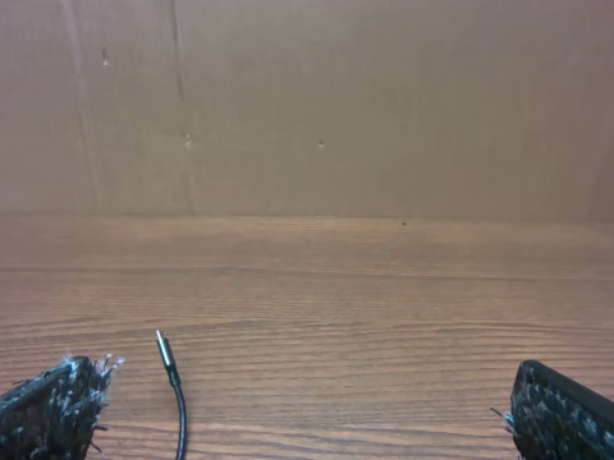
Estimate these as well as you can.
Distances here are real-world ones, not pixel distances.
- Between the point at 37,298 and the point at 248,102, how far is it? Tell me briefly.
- It's about 351 mm.
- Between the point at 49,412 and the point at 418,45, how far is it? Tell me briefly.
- It's about 576 mm.
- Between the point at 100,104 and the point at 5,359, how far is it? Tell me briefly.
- It's about 365 mm.
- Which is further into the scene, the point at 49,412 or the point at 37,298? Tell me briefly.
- That's the point at 37,298.
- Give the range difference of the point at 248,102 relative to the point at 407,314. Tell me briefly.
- About 159 mm further away.
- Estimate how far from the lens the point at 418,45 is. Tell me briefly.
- 541 mm or so.
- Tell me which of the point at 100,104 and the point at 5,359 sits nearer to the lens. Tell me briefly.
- I'd say the point at 5,359.
